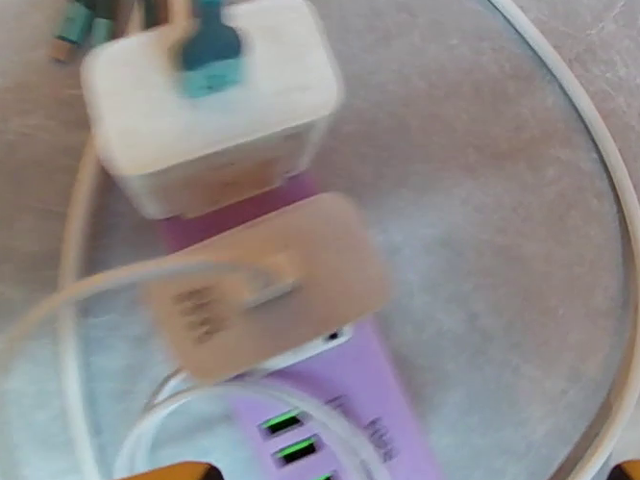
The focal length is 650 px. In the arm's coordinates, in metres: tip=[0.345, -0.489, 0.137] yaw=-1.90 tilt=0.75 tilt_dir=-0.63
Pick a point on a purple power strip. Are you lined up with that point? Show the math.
Purple power strip: at (353, 376)
Where the gripper would land if lowered straight down: (281, 397)
Offset right in the image ≈ 0.022 m
Offset up in the image ≈ 0.006 m
Image right, in the arm's axes = (cos(yaw), sin(yaw)) = (cos(-1.90), sin(-1.90)) = (-0.323, -0.946)
Image up, in the arm's axes = (-sin(yaw), cos(yaw)) = (0.946, -0.323)
Move = offset right × image right + offset up × image up = 0.022 × (-0.323, -0.946) + 0.006 × (0.946, -0.323) = (-0.001, -0.023) m
New position = tip + move = (0.345, -0.489) + (-0.001, -0.023) = (0.344, -0.512) m
Length of the move = √((-0.001)² + (-0.023)²) = 0.023 m
Lined up (within 0.02 m)? 0.023 ≥ 0.02, so no
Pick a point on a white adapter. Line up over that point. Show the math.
White adapter: at (186, 158)
Where the gripper would land if lowered straight down: (281, 397)
Offset right in the image ≈ -0.027 m
Offset up in the image ≈ 0.055 m
Image right, in the arm's axes = (cos(yaw), sin(yaw)) = (cos(-1.90), sin(-1.90)) = (-0.323, -0.946)
Image up, in the arm's axes = (-sin(yaw), cos(yaw)) = (0.946, -0.323)
Move = offset right × image right + offset up × image up = -0.027 × (-0.323, -0.946) + 0.055 × (0.946, -0.323) = (0.061, 0.008) m
New position = tip + move = (0.345, -0.489) + (0.061, 0.008) = (0.406, -0.481) m
Length of the move = √(0.061² + 0.008²) = 0.062 m
Lined up before the move (within 0.02 m)? 0.062 ≥ 0.02, so no
